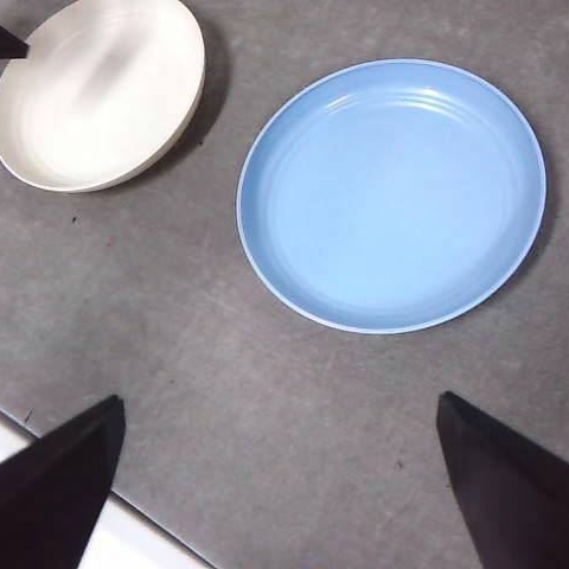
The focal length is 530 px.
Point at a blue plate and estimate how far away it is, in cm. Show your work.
Location: (391, 195)
Edge pixels: (238, 196), (544, 196)
Apparent size = 544 - 238 = 306 px
Physical size ~ 19.7 cm
Distance = focal length * physical size / apparent size = 530 * 19.7 / 306 = 34.1 cm
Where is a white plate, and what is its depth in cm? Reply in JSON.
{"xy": [101, 97], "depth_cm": 47.2}
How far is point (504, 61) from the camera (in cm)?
38.9
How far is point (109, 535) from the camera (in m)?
0.348
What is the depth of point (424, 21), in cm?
41.6
